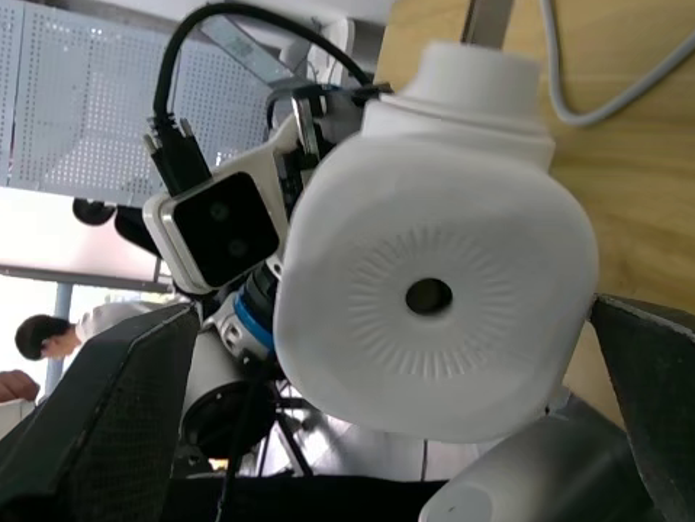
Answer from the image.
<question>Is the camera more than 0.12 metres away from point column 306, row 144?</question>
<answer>yes</answer>
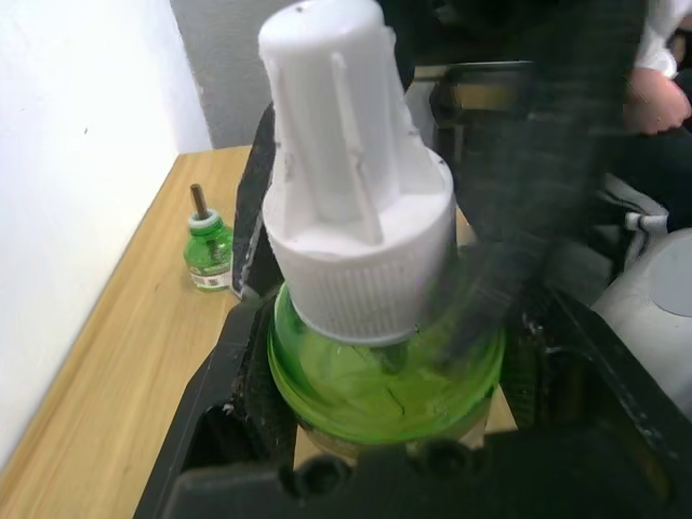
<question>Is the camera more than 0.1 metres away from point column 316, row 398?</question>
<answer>no</answer>
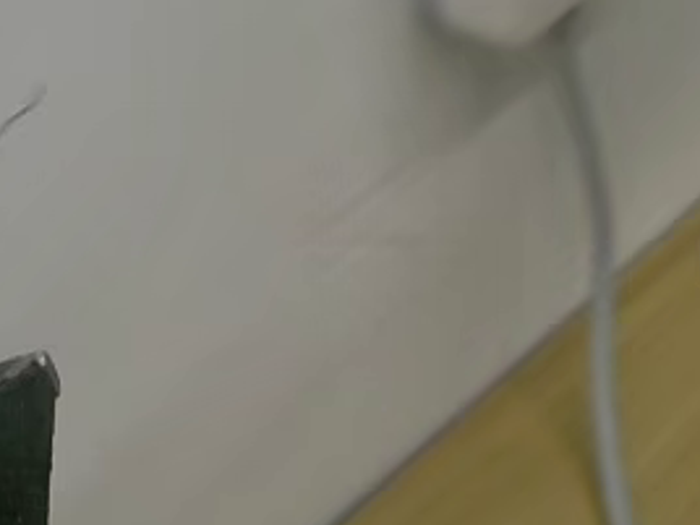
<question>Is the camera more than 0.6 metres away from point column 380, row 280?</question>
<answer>no</answer>
